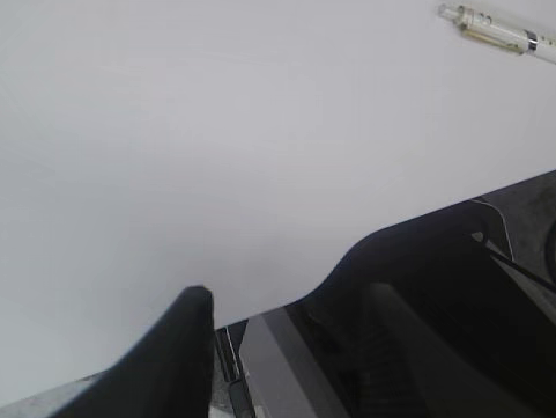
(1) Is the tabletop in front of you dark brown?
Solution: No, the tabletop is white.
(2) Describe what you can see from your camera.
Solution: A plain white tabletop fills most of my view, with a pale, clear-looking pen lying near the top right corner. Two dark, blurry gripper fingers reach in from the bottom edge. Beyond the table's edge at the lower right there is a large black object, with a grey floor partly visible.
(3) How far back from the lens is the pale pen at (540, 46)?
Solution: Looks like 34.1 cm.
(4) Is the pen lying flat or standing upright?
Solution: The pen is lying flat on the table.
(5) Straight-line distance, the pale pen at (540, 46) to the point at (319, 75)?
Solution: I get 13.7 cm.
